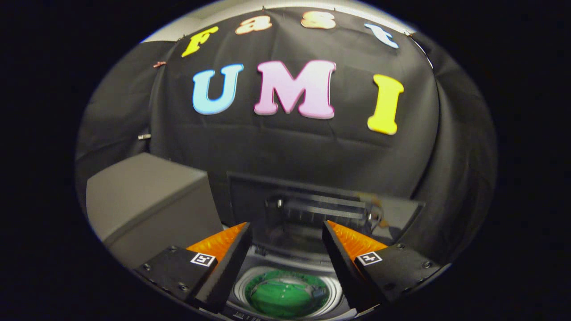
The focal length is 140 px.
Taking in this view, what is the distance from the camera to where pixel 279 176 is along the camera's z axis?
724mm

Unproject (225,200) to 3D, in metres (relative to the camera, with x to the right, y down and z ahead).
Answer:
(-0.424, 0.288, 0.852)

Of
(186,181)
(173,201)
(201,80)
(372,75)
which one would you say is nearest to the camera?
(173,201)

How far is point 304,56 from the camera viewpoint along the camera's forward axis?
484mm

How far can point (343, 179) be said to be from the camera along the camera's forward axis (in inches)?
26.54

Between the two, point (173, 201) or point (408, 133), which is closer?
point (173, 201)

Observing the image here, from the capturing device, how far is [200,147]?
28.95 inches

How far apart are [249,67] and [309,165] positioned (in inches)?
25.03

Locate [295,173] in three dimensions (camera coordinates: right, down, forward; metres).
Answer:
(0.027, 0.063, 0.704)

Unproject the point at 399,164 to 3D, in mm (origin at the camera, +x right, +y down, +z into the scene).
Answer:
(587, 11, 597)

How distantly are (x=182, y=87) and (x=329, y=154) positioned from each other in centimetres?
102.1

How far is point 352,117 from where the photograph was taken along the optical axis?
563mm

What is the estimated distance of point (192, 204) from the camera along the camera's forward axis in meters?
0.22

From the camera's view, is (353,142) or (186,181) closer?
(186,181)

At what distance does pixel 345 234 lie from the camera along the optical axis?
0.11 meters

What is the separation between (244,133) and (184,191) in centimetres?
51.9

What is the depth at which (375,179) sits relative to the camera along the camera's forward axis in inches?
25.49

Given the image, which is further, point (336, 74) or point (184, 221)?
point (336, 74)

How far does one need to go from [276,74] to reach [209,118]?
43.5cm

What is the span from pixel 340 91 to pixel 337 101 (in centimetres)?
6.0

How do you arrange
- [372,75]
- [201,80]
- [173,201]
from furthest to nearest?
[201,80], [372,75], [173,201]

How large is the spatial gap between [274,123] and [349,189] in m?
0.53

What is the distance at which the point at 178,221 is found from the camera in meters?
0.18
